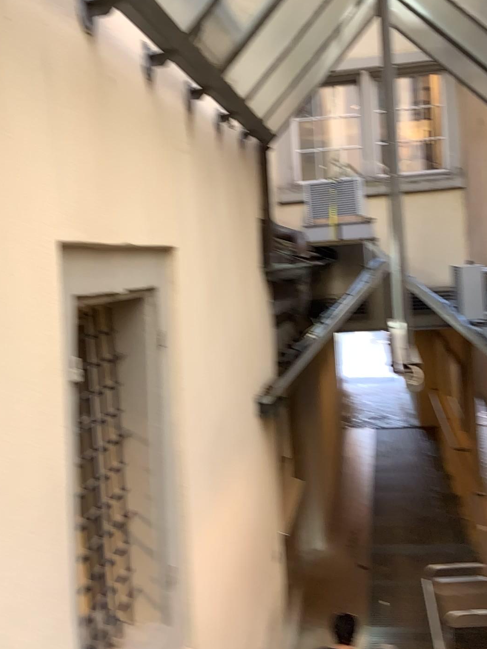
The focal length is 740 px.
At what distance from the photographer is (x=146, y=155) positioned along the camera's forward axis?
277cm

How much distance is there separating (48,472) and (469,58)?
11.4 ft

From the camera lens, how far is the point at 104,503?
114 inches

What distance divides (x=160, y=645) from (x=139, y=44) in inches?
91.0

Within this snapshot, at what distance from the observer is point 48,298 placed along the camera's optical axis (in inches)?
76.7

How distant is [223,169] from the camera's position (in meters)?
4.06

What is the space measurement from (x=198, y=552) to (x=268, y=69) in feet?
8.15

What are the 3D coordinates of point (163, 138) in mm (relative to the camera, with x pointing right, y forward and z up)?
(-324, 2985, 755)

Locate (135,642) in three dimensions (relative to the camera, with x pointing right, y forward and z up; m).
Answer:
(-0.41, 2.89, -1.20)

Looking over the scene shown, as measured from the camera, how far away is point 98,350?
114 inches

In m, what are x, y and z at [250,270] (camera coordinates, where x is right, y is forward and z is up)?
(0.05, 4.69, 0.34)

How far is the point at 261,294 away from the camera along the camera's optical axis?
4975 millimetres

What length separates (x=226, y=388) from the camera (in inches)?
157

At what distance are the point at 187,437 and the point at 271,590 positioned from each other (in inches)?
89.5

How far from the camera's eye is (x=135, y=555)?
305 centimetres

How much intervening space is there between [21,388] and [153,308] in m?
1.25

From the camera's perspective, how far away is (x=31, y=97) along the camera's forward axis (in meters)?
1.88
